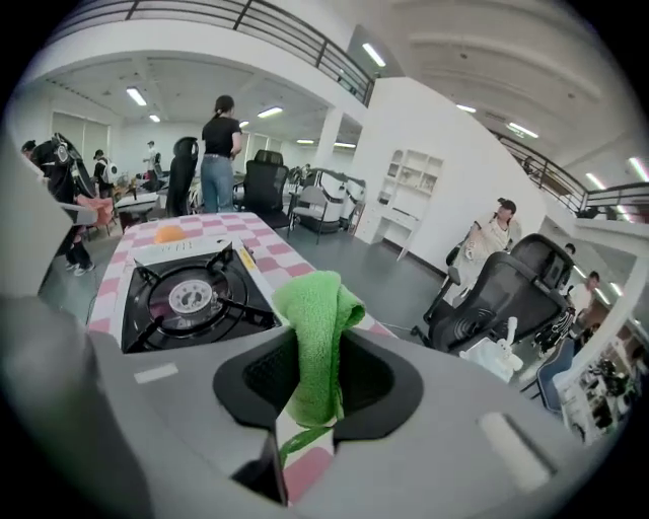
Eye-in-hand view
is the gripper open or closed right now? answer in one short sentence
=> the gripper is closed on the item it's holding.
Checking: how far is pixel (277, 178) from my camera right now, in cm?
=> Approx. 173 cm
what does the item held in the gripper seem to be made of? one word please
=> fabric
How much distance lies between the cloth at (313, 340) and the stove at (187, 293), point to point, in cm?
=> Approx. 23 cm
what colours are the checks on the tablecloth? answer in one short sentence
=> the checks are pink and white.
what depth is the cloth at (313, 340) at
Measure in cm.
=> Approx. 8 cm
